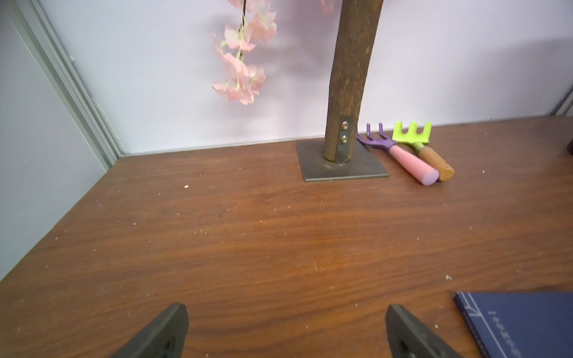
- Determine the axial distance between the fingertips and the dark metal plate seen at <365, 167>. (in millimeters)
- 261 millimeters
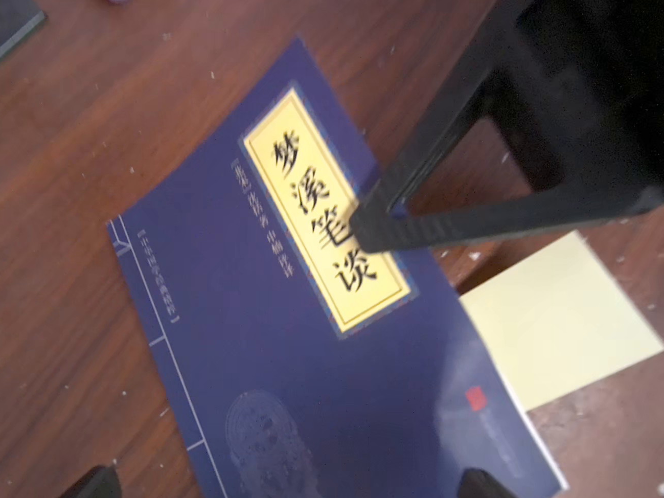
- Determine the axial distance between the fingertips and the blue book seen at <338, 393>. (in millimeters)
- 40 millimeters
